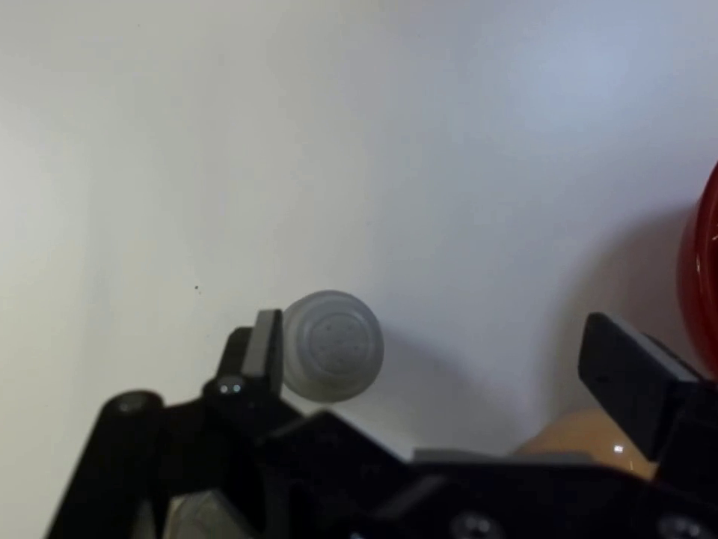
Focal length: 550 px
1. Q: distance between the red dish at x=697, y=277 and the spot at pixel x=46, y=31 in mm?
307 millimetres
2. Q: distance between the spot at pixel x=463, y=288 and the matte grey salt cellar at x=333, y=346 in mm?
98 millimetres
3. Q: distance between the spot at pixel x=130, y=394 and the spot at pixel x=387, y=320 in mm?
160 millimetres
